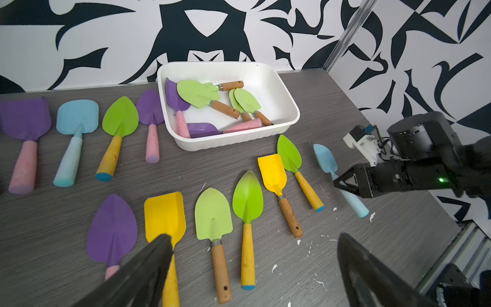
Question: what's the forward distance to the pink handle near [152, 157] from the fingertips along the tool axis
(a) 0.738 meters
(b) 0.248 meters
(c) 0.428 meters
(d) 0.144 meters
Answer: b

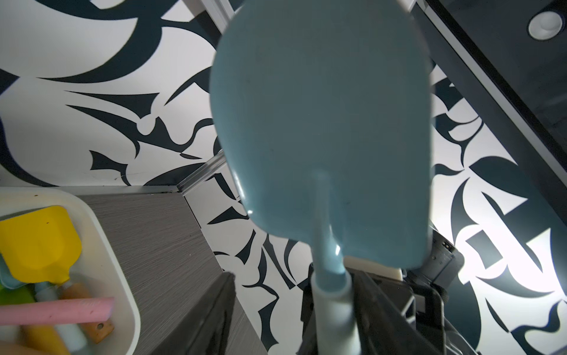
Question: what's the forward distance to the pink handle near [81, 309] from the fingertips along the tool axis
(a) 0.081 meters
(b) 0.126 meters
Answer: a

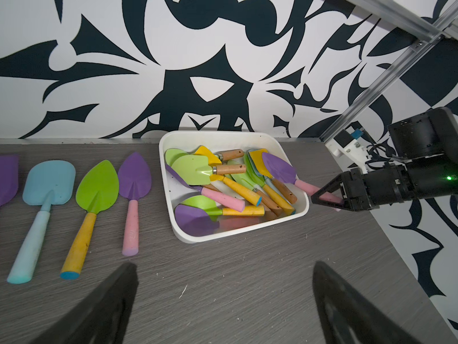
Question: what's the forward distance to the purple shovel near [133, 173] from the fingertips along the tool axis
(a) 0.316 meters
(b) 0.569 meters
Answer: a

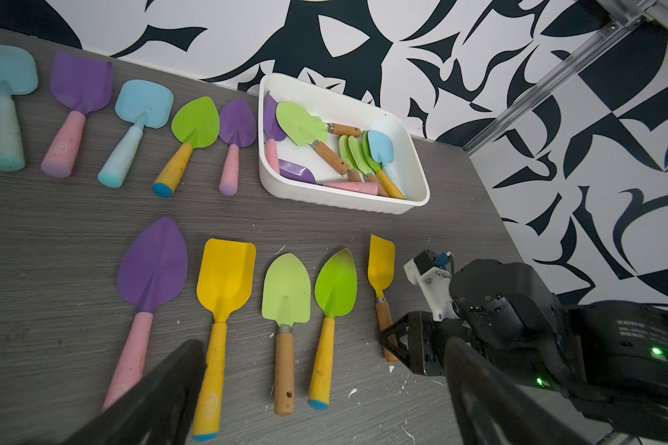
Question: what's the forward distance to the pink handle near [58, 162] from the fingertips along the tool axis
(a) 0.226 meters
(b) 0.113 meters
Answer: a

